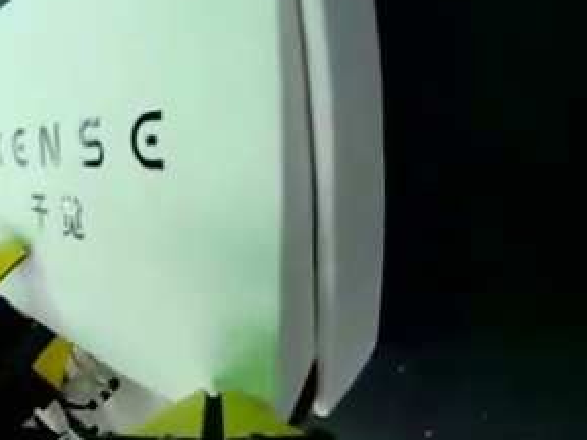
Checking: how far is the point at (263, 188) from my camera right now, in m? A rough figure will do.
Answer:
about 0.09 m
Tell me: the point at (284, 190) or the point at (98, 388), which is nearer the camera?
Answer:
the point at (284, 190)
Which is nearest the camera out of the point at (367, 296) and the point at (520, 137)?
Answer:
the point at (520, 137)
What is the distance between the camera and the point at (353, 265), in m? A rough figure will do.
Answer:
about 0.11 m
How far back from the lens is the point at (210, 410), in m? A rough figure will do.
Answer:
about 0.10 m
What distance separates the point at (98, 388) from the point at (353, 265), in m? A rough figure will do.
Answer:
about 2.48 m
